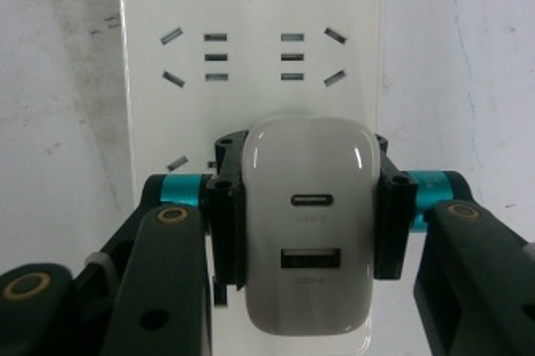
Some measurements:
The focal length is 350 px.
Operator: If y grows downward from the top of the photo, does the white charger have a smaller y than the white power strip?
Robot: no
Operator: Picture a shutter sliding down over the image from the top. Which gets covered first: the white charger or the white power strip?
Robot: the white power strip
